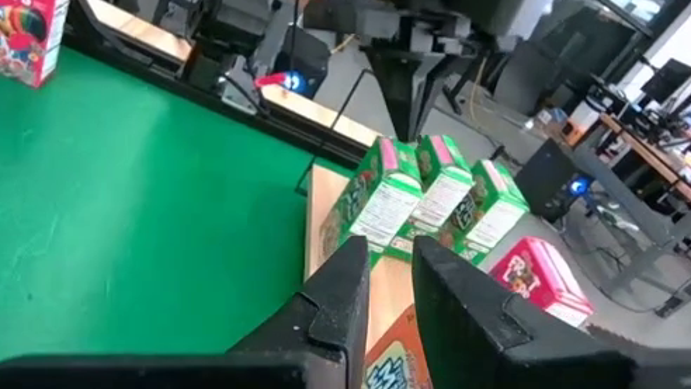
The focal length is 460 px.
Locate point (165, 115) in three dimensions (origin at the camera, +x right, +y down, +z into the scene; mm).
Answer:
(-222, -97, 568)

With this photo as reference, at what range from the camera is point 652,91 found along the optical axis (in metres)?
3.52

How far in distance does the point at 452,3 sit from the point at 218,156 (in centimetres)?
35.3

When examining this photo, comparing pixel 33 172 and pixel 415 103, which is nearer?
pixel 415 103

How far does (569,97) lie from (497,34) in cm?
510.6

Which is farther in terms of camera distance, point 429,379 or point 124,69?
point 124,69

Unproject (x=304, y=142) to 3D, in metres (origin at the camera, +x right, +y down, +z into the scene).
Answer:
(-0.059, -0.075, 0.664)

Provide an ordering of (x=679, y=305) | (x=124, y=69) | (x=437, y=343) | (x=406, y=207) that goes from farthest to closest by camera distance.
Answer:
(x=679, y=305), (x=124, y=69), (x=406, y=207), (x=437, y=343)

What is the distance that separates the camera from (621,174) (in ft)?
11.12

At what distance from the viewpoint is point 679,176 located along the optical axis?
2.75 metres

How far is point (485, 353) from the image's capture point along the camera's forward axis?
0.06 meters

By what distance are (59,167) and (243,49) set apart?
0.28 m

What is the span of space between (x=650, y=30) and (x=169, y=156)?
526.9 centimetres

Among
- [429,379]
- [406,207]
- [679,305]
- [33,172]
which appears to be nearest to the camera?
[429,379]

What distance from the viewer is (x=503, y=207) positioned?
0.46m

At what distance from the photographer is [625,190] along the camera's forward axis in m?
3.12

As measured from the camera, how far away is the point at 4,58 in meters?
0.46

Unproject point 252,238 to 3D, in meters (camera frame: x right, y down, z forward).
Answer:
(-0.096, 0.045, 0.478)

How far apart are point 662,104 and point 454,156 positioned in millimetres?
3896

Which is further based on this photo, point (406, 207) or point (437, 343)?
point (406, 207)

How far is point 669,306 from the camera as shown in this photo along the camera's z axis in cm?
304.0

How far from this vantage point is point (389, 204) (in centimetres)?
37.3
